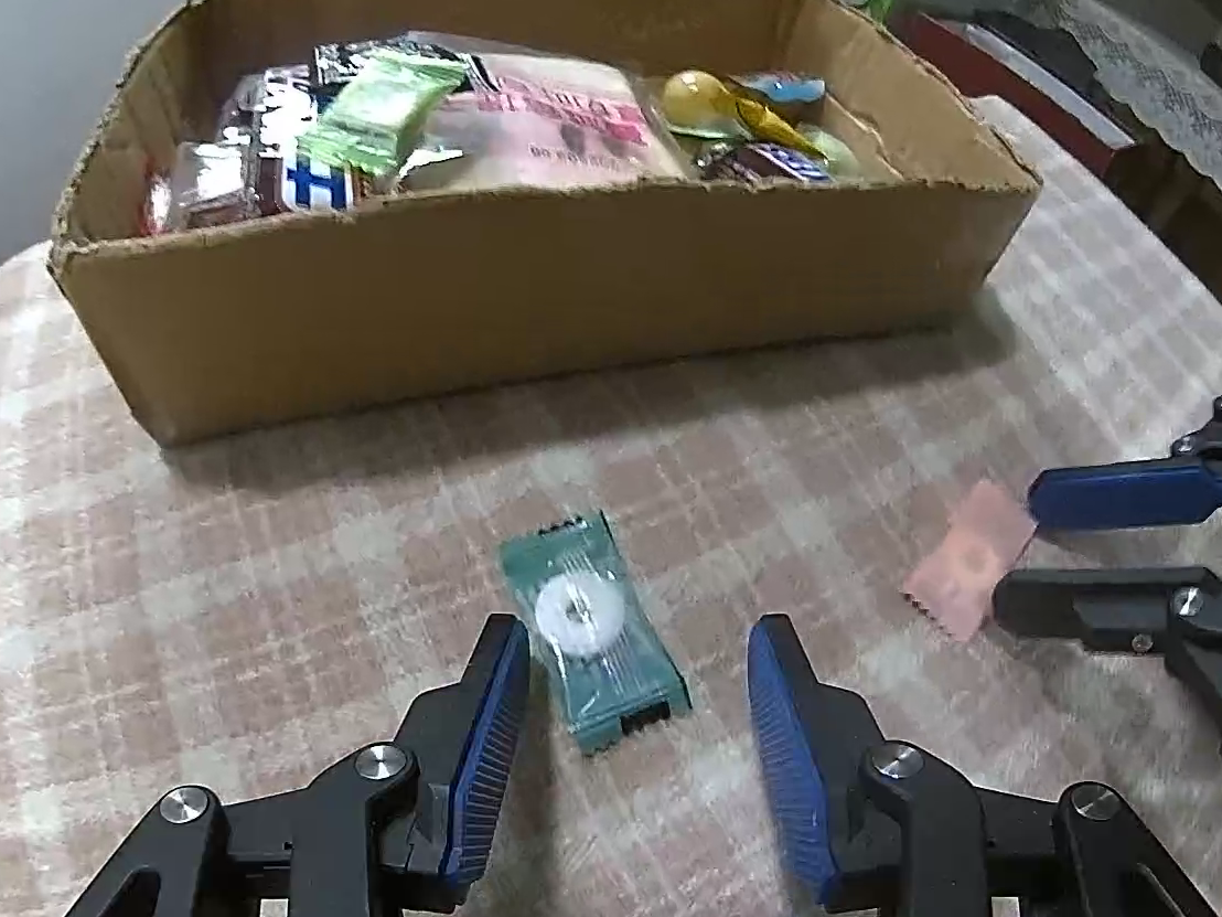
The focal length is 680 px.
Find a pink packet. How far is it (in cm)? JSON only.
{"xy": [992, 528], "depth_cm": 17.1}
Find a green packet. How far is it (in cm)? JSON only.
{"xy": [599, 648], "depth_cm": 13.2}
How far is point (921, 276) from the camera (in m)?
0.179
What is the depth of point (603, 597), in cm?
13.9
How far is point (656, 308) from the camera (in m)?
0.158
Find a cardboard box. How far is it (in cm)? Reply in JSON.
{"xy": [275, 319], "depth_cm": 11.9}
